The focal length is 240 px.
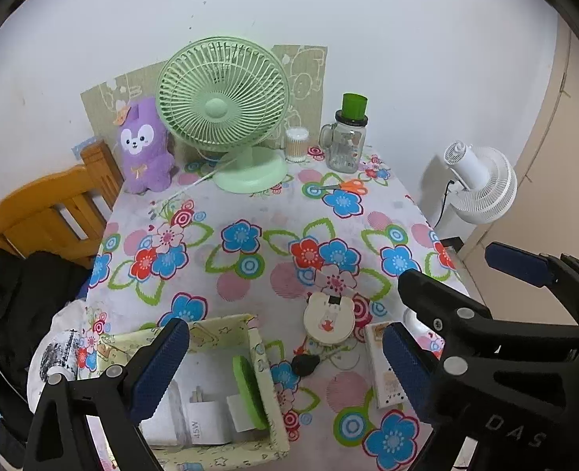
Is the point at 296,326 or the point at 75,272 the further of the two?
the point at 75,272

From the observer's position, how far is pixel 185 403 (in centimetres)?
23.8

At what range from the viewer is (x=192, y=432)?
197 mm

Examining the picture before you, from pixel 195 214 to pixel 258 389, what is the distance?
35.6cm

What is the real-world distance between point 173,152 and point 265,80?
0.377m

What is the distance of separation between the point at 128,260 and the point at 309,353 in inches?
14.38

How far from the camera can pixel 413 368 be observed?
7.3cm

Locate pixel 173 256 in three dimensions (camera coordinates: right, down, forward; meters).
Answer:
(-0.208, 0.035, 0.397)

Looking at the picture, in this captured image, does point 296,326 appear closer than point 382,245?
Yes

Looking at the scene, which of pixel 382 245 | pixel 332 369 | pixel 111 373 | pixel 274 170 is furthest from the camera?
pixel 274 170

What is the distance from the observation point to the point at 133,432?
0.129 feet

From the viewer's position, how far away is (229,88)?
0.958ft

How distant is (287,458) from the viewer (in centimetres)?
20.4

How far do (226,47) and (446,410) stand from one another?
1.297ft

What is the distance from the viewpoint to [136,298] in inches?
13.31

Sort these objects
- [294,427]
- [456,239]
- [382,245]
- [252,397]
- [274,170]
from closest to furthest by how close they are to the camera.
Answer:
1. [252,397]
2. [294,427]
3. [382,245]
4. [274,170]
5. [456,239]

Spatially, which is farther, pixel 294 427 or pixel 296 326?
pixel 296 326

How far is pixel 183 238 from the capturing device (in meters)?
0.424

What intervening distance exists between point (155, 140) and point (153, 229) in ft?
0.648

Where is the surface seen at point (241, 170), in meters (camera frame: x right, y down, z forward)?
(-0.106, -0.147, 0.522)

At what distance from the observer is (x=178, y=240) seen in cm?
42.0

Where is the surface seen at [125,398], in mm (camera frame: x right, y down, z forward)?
(-55, 54, 53)

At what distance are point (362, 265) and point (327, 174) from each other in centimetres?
25.2
